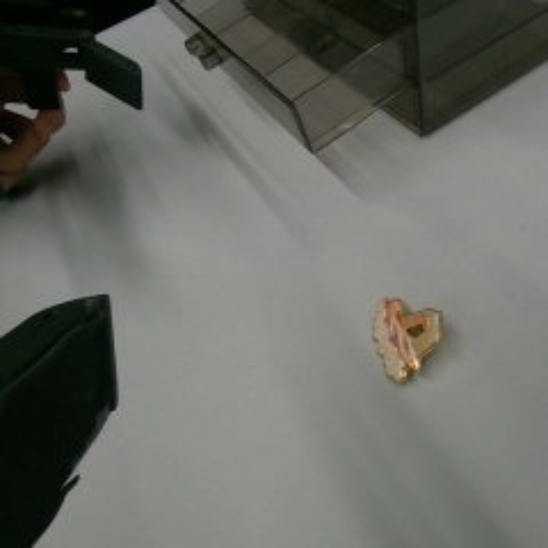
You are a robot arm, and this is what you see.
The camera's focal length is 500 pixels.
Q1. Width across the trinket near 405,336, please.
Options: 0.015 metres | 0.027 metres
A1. 0.027 metres

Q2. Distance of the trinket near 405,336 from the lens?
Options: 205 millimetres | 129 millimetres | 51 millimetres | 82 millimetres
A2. 205 millimetres

